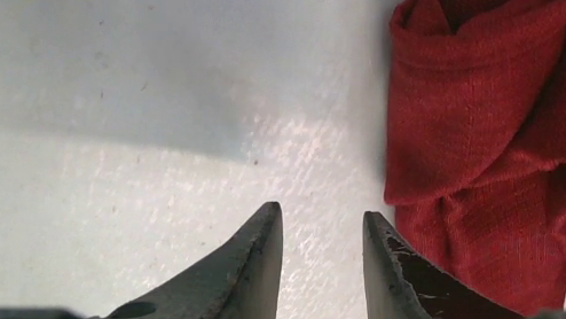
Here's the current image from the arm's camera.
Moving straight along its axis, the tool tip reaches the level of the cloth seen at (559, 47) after three centimetres.
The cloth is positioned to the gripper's right.
